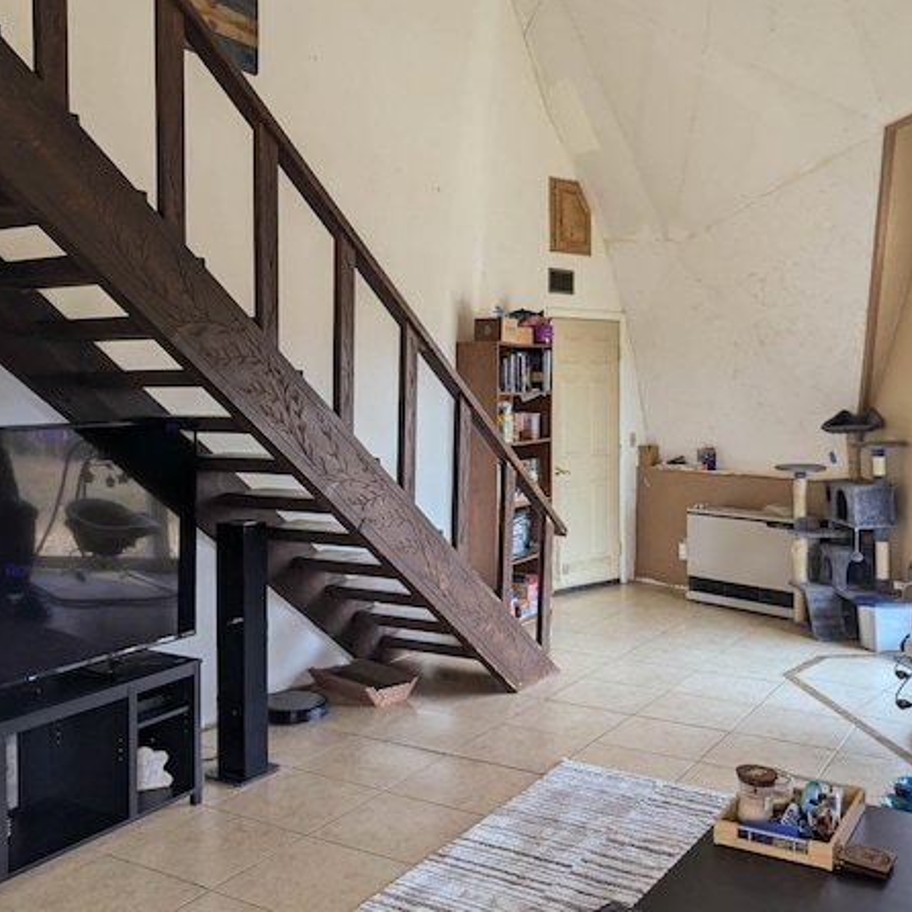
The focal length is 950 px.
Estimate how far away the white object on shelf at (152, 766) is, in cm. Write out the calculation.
Edge pixels: (146, 745), (146, 791)
Actual span ≈ 16.0 cm
Apparent span = 791 − 745 = 46 px
Depth = focal length × actual span ÷ apparent span = 950 × 16.0 ÷ 46 = 330.4 cm
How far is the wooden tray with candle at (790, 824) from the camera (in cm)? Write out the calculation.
Edge pixels: (722, 807), (851, 837)
Actual span ≈ 32.0 cm
Apparent span = √((851 − 722)² + (837 − 807)²) = 132 px
Depth = focal length × actual span ÷ apparent span = 950 × 32.0 ÷ 132 = 230.3 cm
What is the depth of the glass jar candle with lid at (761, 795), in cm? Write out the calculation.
Edge pixels: (758, 764), (758, 821)
Actual span ≈ 13.8 cm
Apparent span = 821 − 764 = 57 px
Depth = focal length × actual span ÷ apparent span = 950 × 13.8 ÷ 57 = 230.0 cm
